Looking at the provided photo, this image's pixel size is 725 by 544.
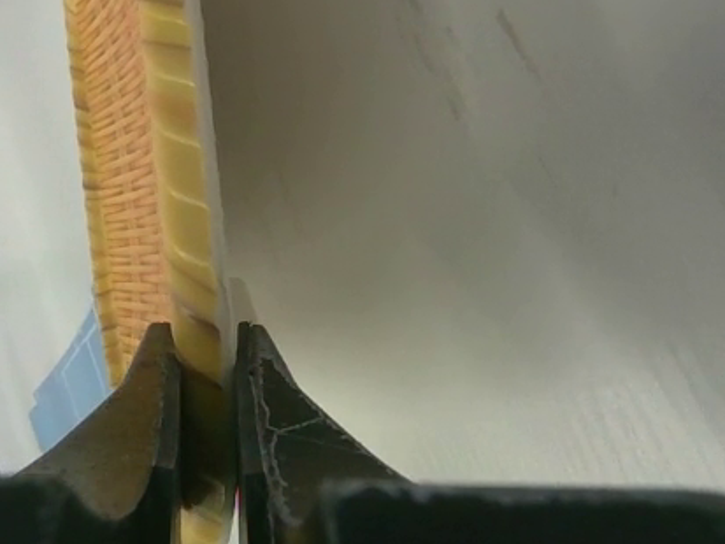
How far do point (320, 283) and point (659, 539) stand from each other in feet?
0.61

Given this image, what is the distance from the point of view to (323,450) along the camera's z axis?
0.09 metres

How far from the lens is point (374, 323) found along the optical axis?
0.666ft

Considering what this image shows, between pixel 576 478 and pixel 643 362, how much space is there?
32 mm

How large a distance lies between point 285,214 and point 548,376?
95 mm

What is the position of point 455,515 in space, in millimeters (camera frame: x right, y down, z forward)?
(4, 11, 35)

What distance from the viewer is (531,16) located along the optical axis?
0.14 metres

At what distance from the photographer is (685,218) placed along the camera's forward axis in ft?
0.43

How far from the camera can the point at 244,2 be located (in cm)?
21.6

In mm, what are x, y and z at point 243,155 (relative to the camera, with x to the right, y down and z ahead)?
(-38, -37, 236)

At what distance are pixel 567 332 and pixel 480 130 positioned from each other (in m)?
0.04

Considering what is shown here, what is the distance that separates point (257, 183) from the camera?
0.23 meters

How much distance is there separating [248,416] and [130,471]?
0.02 meters

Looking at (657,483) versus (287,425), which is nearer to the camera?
(287,425)

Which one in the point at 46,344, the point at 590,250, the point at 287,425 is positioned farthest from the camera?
the point at 46,344

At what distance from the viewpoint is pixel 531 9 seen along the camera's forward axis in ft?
0.47

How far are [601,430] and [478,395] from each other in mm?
31

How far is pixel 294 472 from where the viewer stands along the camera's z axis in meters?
0.08

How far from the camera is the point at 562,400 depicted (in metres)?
0.16

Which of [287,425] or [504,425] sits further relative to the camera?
[504,425]

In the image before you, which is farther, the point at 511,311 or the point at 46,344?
the point at 46,344

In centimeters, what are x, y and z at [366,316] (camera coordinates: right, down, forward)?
(0.0, 1.2, 20.6)

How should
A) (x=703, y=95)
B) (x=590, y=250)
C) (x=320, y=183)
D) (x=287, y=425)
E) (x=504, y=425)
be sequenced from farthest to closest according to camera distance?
(x=320, y=183) → (x=504, y=425) → (x=590, y=250) → (x=703, y=95) → (x=287, y=425)
